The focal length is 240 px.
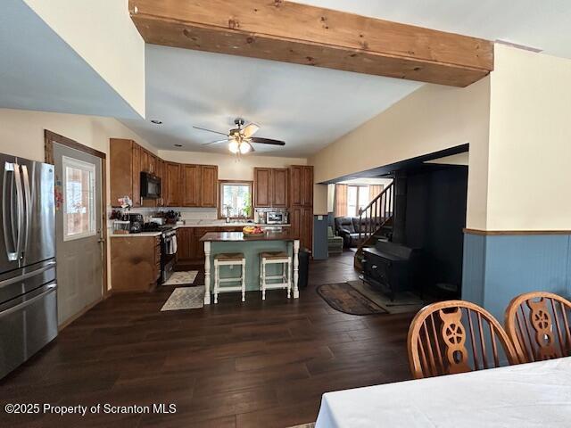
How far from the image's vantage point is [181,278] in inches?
182

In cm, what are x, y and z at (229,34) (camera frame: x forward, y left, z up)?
(155, 36, 117)

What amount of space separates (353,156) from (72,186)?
413cm

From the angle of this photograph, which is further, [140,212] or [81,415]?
[140,212]

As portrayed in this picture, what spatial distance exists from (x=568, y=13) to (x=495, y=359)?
7.59 ft

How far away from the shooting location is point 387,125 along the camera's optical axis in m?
3.24

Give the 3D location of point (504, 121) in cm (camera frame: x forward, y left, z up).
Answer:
(198, -182, 77)

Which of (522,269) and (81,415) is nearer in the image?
(81,415)

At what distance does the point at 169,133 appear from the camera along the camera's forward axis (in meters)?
4.57

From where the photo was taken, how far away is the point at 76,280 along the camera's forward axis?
3.02m

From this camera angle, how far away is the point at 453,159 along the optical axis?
11.5ft

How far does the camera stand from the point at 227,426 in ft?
5.07

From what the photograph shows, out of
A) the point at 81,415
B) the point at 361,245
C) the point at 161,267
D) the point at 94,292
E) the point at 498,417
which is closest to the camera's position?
the point at 498,417

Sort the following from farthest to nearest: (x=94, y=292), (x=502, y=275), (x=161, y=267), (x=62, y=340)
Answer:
(x=161, y=267) > (x=94, y=292) > (x=62, y=340) > (x=502, y=275)

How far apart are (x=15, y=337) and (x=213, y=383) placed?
1699 mm

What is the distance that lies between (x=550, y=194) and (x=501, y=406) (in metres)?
2.23

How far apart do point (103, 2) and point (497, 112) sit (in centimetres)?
278

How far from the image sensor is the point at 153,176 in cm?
474

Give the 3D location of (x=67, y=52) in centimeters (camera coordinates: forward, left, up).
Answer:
(106, 97, 72)

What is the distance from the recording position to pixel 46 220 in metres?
2.26

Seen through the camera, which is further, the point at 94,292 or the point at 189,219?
the point at 189,219

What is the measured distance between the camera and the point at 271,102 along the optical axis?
313 centimetres

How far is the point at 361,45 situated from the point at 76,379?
341 centimetres
